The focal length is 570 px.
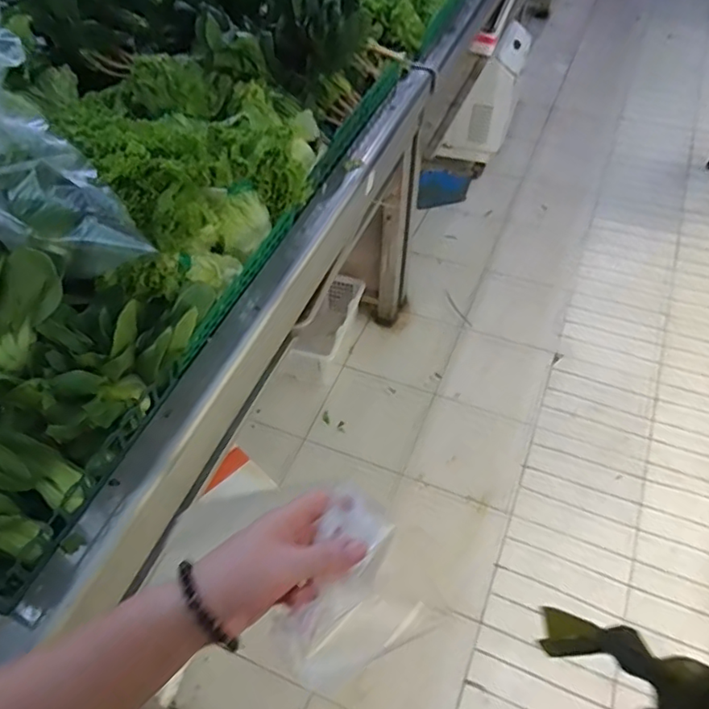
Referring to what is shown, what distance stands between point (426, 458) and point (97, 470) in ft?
3.426

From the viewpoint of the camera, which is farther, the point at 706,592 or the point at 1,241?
the point at 706,592

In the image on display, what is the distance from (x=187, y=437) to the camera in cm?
73.1

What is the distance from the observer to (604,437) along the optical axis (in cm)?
157.5

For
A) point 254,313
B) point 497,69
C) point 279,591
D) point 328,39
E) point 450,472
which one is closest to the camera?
point 279,591

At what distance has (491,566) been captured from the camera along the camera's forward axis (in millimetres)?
1379

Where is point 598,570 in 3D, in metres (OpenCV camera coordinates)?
(0.560, 0.505, 1.357)

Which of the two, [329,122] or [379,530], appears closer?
[379,530]

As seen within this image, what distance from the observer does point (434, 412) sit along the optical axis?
1.638 m

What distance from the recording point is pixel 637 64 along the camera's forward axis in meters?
2.386

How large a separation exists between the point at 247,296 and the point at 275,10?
483 mm

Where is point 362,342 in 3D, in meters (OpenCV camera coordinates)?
(0.020, -0.031, 1.786)

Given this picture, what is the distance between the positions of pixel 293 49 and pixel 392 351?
95.4cm

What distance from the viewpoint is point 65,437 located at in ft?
2.110

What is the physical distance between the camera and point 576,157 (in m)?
2.162

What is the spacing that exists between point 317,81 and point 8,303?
678 mm

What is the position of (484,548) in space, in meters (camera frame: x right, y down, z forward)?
(0.314, 0.478, 1.408)

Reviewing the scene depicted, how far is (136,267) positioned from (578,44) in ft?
7.901

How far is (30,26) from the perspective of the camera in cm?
91.8

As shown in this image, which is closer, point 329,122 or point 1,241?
point 1,241

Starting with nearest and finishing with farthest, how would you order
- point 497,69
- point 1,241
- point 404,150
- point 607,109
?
point 1,241 < point 404,150 < point 497,69 < point 607,109

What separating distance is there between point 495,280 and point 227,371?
132.1 centimetres

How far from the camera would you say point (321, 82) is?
3.427 feet
